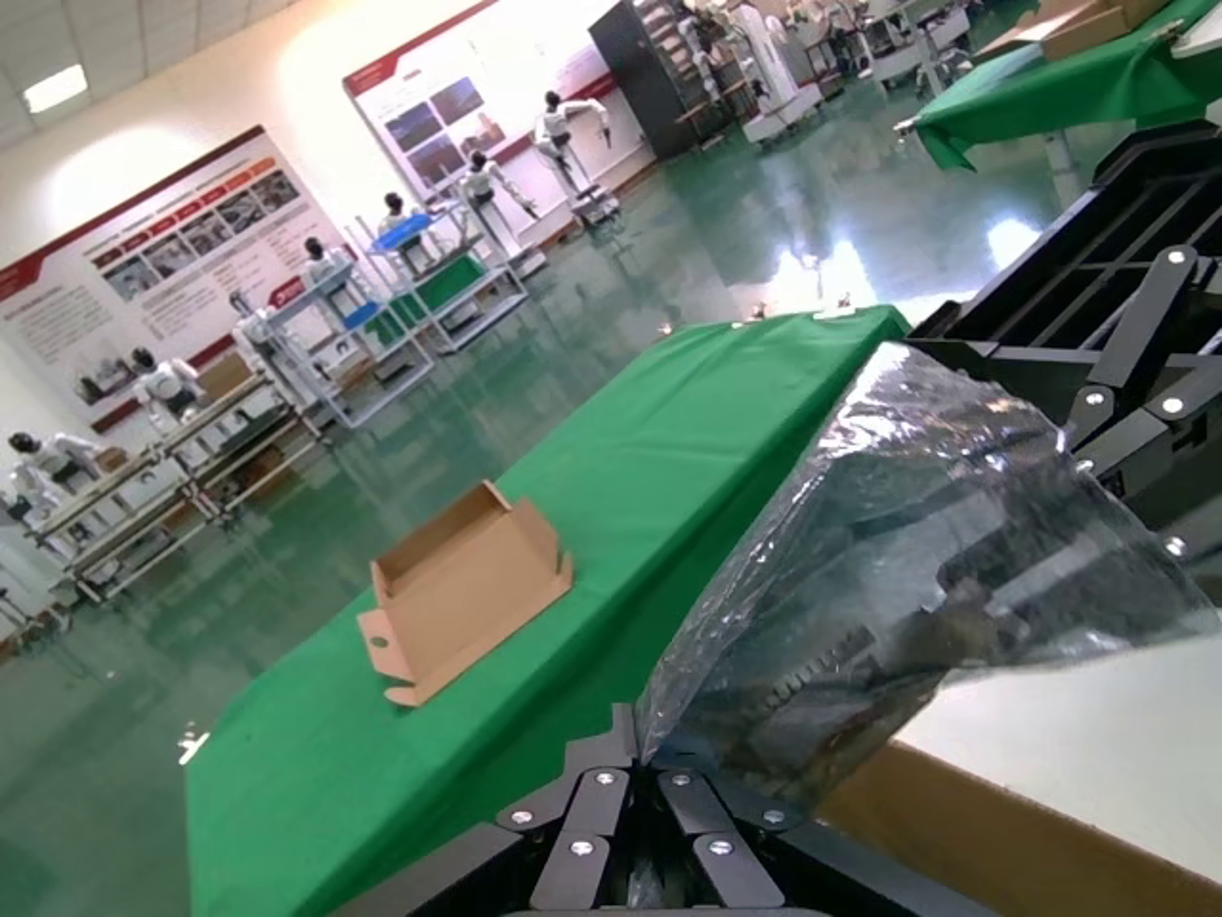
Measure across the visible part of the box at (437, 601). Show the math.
Actual size ≈ 29.1 cm
Edges: (370, 654), (542, 520)
Apparent size = √((542 - 370)² + (654 - 520)²) = 218 px
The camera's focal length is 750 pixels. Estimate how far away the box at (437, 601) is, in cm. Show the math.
Distance from the camera = focal length · actual size / apparent size = 750 · 29.1 / 218 = 100.1 cm
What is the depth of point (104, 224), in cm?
692.4
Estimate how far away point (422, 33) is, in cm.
814.0
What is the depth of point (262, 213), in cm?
752.6
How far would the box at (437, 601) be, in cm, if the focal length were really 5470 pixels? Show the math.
Distance from the camera = focal length · actual size / apparent size = 5470 · 29.1 / 218 = 730.2 cm
